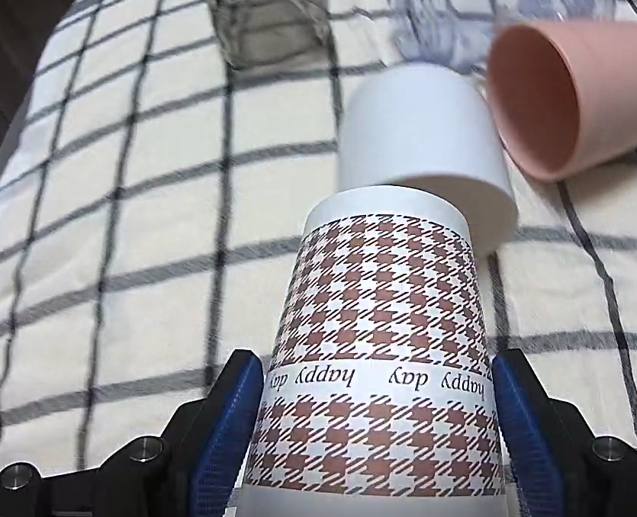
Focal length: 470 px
z offset the checked cloth seen at (115, 257) from the brown houndstooth paper cup seen at (382, 371):
12.2 cm
the pink cup seen at (596, 89) distance from viewpoint:
14.9 cm
measured depth of the white paper cup seen at (428, 135):
14.5 cm
estimated depth of the point at (636, 207):
19.3 cm
more remote of the point at (429, 380) and the point at (79, 345):
The point at (79, 345)
the point at (471, 149) camera range:
14.4 cm
